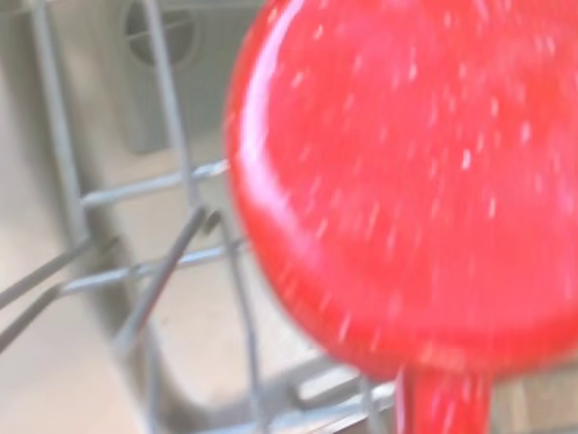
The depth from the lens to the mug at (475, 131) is 0.161m.
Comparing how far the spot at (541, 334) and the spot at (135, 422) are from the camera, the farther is the spot at (135, 422).
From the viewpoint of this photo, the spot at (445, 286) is 0.158m away.
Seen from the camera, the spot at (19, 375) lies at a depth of 0.416m.
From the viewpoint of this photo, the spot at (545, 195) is 0.158m away.
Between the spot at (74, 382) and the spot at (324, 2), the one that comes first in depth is the spot at (324, 2).
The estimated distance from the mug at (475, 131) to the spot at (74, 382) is 0.301m.
